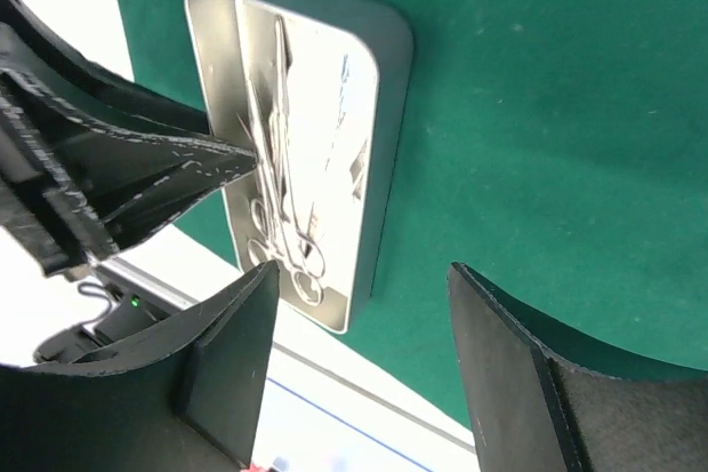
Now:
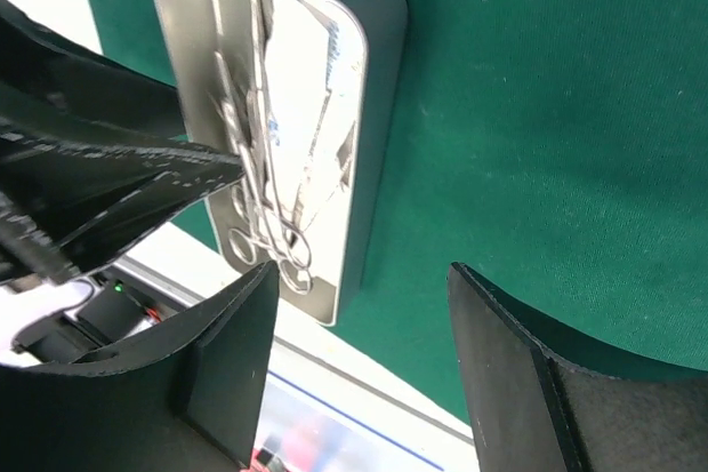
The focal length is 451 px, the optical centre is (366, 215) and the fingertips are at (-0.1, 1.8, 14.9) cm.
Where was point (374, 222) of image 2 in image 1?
[383, 234]
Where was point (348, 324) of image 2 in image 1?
[359, 332]
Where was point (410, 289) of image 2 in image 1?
[417, 298]
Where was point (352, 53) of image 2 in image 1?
[364, 79]
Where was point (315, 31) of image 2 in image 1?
[331, 61]
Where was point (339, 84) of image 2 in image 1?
[352, 107]
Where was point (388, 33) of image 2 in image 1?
[396, 61]
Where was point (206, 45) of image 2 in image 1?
[234, 73]
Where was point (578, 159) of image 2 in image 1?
[570, 172]
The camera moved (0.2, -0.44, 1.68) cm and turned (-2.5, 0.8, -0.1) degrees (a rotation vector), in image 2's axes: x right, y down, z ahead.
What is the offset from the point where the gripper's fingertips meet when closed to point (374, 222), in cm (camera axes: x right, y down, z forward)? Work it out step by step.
Match in image 1: (383, 234)
Lens distortion: small
Without the rotation = (383, 234) rotated by (2.5, -0.8, 0.1) degrees = (377, 214)
Disparity in y = 214 − 222 = -8 px, too small to triangulate
Estimated depth ≈ 23.1 cm
Right of the camera = (x − centre x) × depth / focal length = (374 − 366) × 23.1 / 451 = 0.4 cm
Down from the camera = (y − centre y) × depth / focal length = (222 − 215) × 23.1 / 451 = 0.4 cm
From the fingertips = (right, down, depth) − fingertips = (0.4, 0.4, 23.1) − (-0.1, 1.8, 14.9) = (0.5, -1.4, 8.2) cm
Between the fingers? no
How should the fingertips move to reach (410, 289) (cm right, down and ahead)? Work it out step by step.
Match in image 1: (417, 298)
Lens distortion: small, but the shift is too small to rely on once the turn is undone
Estimated depth ≈ 25.4 cm
Right of the camera = (x − centre x) × depth / focal length = (410 − 366) × 25.4 / 451 = 2.5 cm
Down from the camera = (y − centre y) × depth / focal length = (289 − 215) × 25.4 / 451 = 4.2 cm
From the fingertips = (right, down, depth) − fingertips = (2.5, 4.2, 25.4) − (-0.1, 1.8, 14.9) = (2.6, 2.4, 10.5) cm
Between the fingers? no
